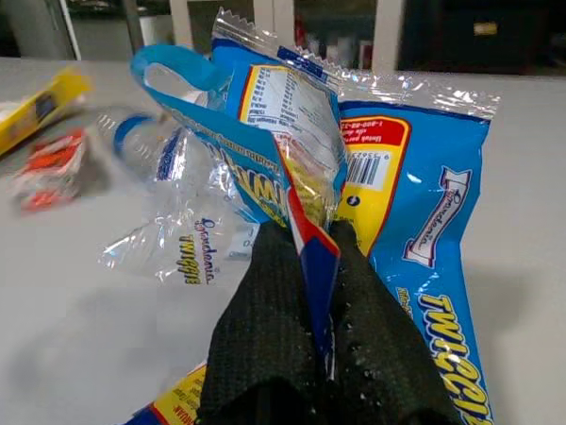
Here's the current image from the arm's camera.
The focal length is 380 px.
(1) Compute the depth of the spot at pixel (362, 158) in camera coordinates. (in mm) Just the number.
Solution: 124
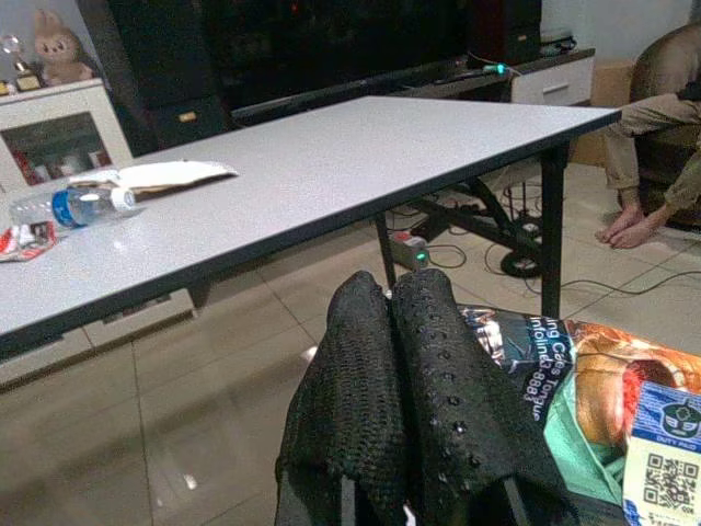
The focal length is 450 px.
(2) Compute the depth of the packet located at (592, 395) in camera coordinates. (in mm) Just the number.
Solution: 99
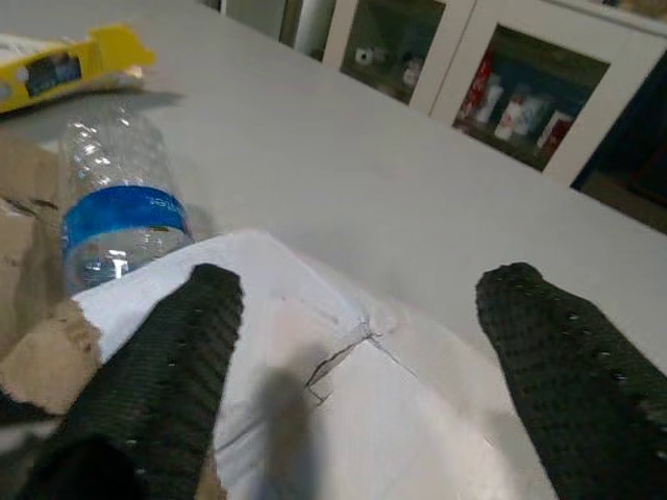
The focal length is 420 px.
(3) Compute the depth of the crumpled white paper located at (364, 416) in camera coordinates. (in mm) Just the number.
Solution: 135
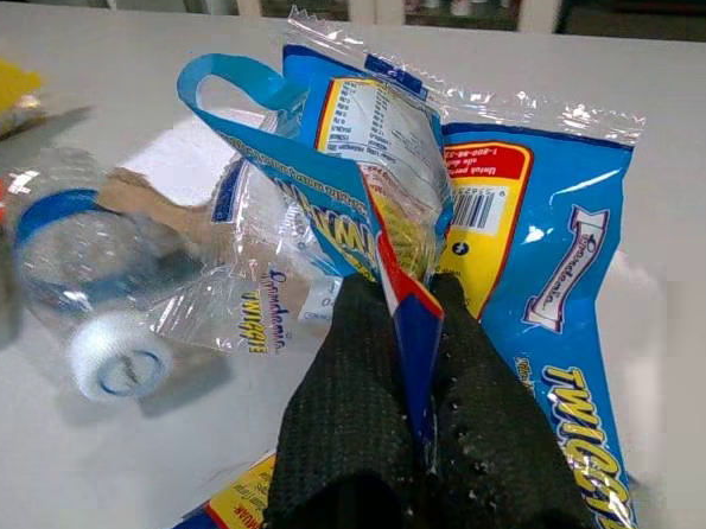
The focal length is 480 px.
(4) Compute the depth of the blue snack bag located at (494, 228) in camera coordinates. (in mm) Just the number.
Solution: 120
